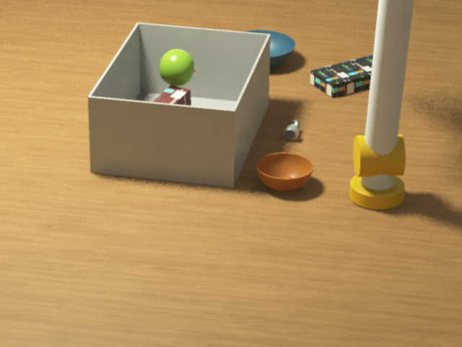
[INFO] more remote of the surface at <453, 10> and the bowl @ <284, 170>: The surface at <453, 10>
[INFO] depth order the surface at <119, 333> vs the bolt @ <291, 131> - farther: The bolt @ <291, 131>
[INFO] the surface at <221, 62>–the box @ <343, 76> distance: 0.3 metres
